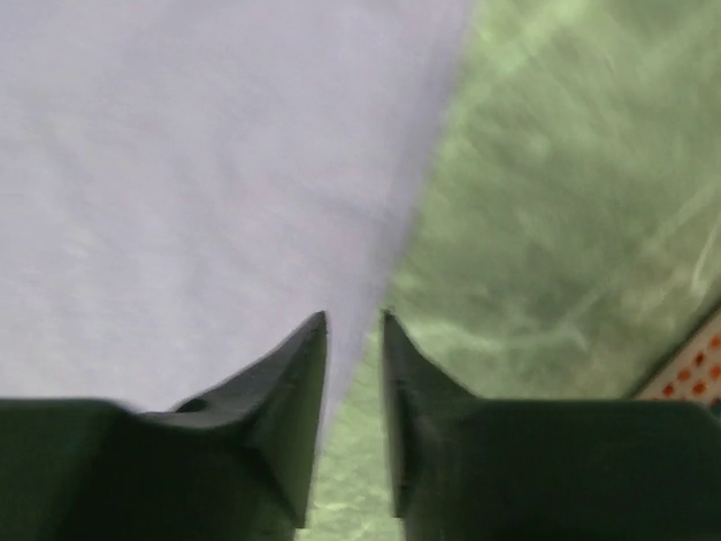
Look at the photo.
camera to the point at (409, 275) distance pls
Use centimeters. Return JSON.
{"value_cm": 20.2}
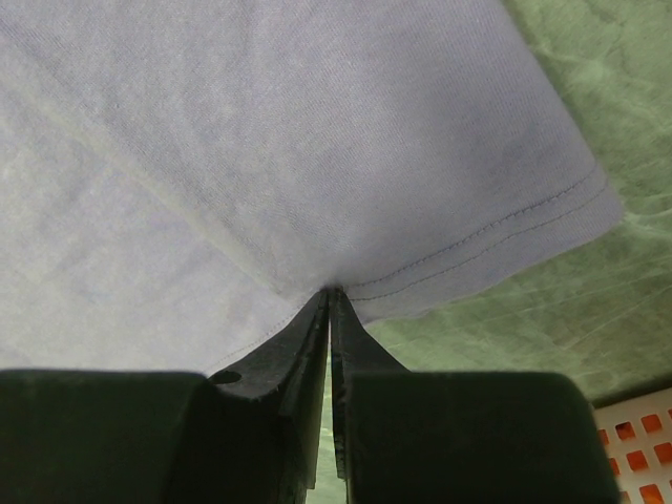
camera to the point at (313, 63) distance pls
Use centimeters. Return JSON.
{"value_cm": 10.3}
